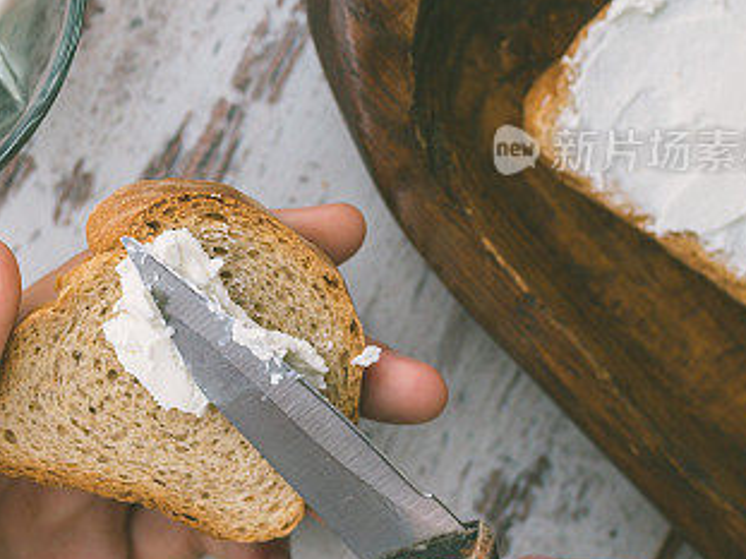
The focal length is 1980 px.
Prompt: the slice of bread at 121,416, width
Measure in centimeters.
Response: 7.4 centimetres

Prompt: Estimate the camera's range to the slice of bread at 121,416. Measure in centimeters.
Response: 40.1 centimetres

